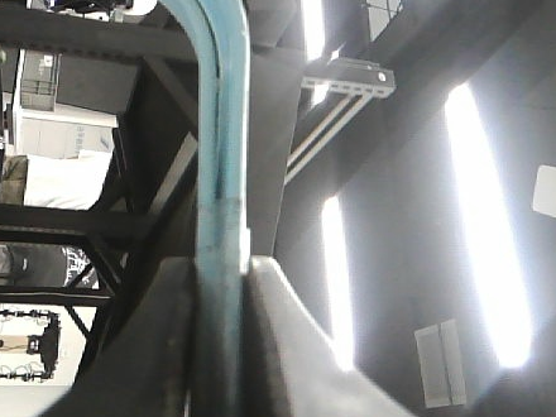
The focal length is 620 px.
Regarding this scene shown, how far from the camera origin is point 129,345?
2.70 inches

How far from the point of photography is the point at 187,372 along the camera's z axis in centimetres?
7.4

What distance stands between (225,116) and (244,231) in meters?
0.026

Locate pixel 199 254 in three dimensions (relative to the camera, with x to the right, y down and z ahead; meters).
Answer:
(-0.013, 0.008, 0.105)

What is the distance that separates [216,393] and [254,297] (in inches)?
0.63

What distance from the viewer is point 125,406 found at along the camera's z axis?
0.064m

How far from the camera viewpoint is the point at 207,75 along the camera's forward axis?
0.319 ft

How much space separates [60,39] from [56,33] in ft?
0.035

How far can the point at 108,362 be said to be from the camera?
0.076 meters

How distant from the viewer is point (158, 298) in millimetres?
77

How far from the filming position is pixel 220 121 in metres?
0.086

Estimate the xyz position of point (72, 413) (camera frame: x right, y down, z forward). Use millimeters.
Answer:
(-20, 20, 61)

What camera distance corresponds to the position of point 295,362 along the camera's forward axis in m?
0.088

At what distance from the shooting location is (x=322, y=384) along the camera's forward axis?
0.081 metres

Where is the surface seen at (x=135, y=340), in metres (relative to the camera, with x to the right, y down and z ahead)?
(-0.016, 0.015, 0.070)

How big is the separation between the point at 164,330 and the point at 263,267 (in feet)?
0.120

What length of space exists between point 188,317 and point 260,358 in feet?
0.086

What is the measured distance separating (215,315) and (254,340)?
0.026 meters
